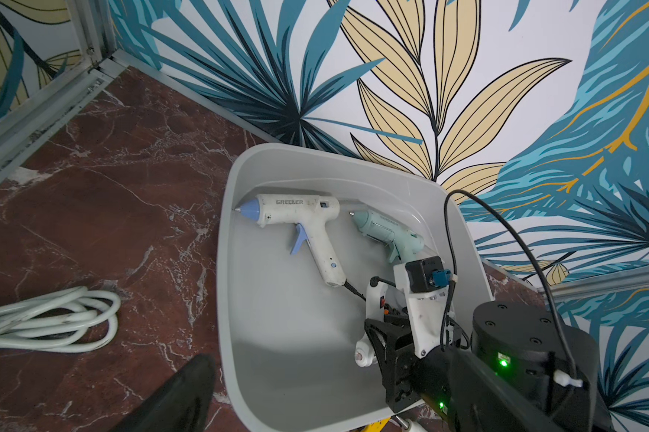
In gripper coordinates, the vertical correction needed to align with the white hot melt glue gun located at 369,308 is 174 mm down.
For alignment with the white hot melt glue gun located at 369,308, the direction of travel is right.
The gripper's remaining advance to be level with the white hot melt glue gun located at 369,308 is 199 mm.
